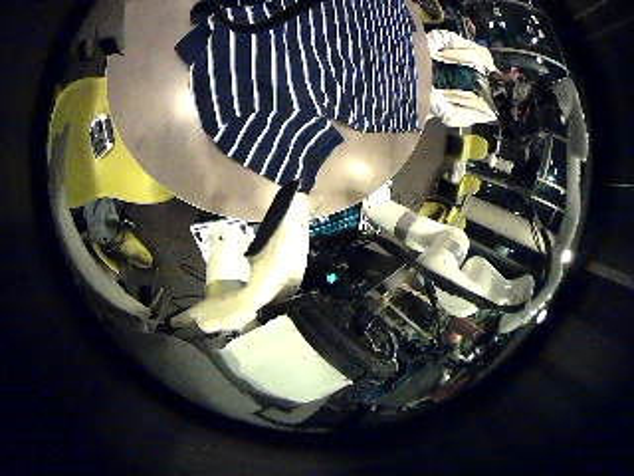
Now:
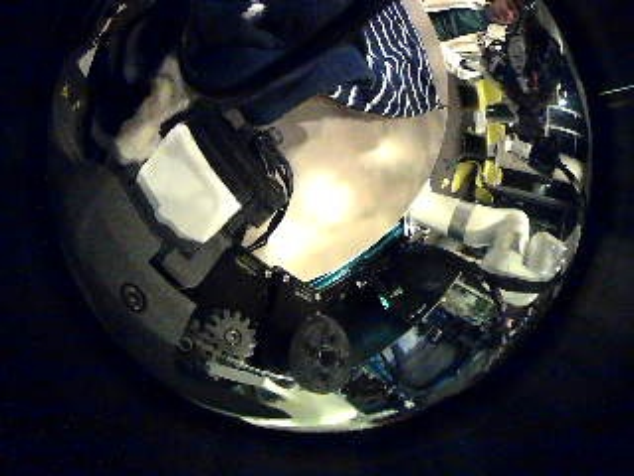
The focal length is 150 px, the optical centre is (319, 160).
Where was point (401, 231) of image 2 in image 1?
[356, 224]
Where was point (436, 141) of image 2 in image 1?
[400, 159]
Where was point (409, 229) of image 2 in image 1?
[363, 224]
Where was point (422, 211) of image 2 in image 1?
[377, 210]
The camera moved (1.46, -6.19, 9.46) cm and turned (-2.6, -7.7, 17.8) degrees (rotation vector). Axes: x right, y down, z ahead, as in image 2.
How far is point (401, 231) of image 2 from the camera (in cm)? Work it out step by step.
Same point in image 1: (356, 224)
Lens distortion: too large to triangulate
Depth ≈ 36.1 cm
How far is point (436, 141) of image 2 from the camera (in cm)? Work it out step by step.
Same point in image 1: (400, 159)
Lens distortion: too large to triangulate
Depth ≈ 28.2 cm
